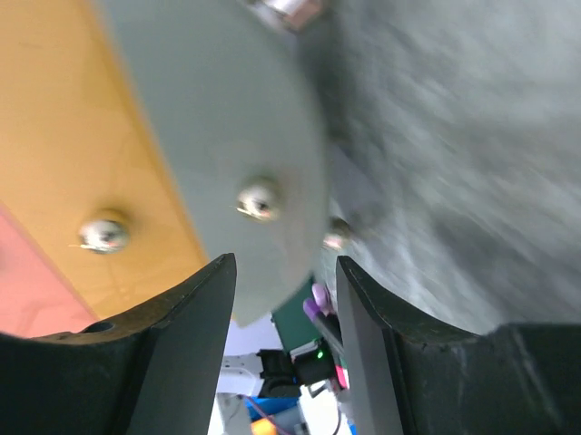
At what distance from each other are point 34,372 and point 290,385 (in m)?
0.69

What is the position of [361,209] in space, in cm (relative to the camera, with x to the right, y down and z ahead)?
(3.9, -0.4, 21.9)

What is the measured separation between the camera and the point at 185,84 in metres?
0.14

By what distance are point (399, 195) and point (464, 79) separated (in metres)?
0.07

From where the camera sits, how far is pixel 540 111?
0.07 m

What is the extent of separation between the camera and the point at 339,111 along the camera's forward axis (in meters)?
0.20

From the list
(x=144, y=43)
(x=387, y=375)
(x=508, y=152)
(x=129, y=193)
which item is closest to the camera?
(x=387, y=375)

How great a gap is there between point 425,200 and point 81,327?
0.20 meters

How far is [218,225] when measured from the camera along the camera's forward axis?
0.18 metres

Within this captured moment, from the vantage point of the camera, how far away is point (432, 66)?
0.10 metres

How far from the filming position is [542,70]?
2.76 inches

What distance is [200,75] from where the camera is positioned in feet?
0.47

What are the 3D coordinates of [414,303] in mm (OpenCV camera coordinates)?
(59, 44, 180)

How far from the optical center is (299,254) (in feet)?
0.69

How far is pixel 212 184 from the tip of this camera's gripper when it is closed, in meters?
0.05

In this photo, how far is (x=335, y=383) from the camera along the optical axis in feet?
2.21

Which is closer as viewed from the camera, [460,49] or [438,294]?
[460,49]

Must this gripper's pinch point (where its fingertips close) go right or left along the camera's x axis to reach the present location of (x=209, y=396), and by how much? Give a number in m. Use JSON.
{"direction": "left", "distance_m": 0.021}

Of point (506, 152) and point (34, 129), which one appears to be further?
point (34, 129)

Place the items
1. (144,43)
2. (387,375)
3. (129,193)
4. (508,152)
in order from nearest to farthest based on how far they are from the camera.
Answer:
(387,375), (508,152), (144,43), (129,193)

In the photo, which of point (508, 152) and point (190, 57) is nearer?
point (508, 152)

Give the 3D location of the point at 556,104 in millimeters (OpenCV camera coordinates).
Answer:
(51, -22, 70)

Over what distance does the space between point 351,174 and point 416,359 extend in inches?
6.99

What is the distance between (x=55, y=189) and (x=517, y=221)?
0.571ft

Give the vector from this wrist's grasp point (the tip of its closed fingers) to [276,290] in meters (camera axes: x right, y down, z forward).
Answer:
(-0.008, 0.029, 0.075)

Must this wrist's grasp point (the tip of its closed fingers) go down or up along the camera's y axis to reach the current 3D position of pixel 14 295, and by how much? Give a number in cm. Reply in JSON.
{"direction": "down", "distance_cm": 2.2}

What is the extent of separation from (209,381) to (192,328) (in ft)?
0.08
